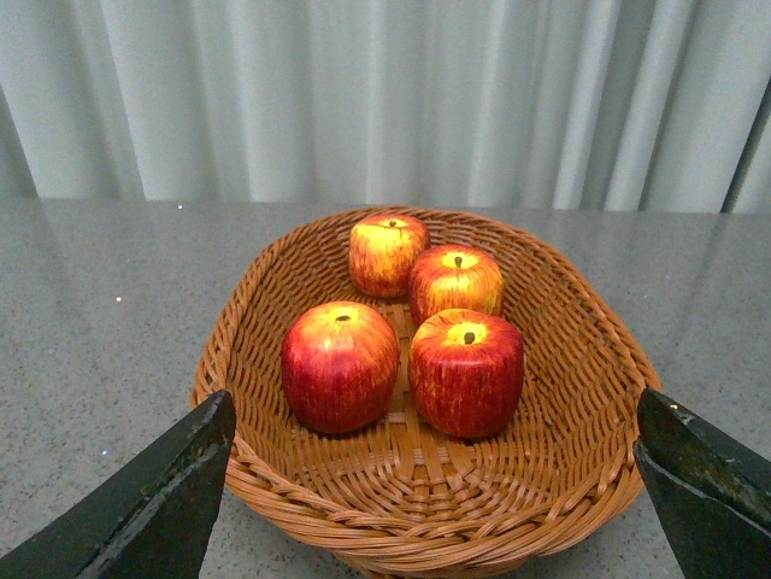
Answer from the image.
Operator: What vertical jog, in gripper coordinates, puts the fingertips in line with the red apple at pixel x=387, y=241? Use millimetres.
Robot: down by 83 mm
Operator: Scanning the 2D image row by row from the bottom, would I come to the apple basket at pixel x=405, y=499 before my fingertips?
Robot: yes
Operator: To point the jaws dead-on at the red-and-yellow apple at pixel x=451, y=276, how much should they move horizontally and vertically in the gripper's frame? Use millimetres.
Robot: right by 36 mm; down by 81 mm
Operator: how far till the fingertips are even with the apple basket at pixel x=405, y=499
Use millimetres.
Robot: 78 mm
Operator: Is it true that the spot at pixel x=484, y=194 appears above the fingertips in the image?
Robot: yes
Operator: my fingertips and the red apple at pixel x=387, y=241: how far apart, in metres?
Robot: 0.284 m
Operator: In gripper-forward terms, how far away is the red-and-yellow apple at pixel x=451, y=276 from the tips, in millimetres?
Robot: 209 mm
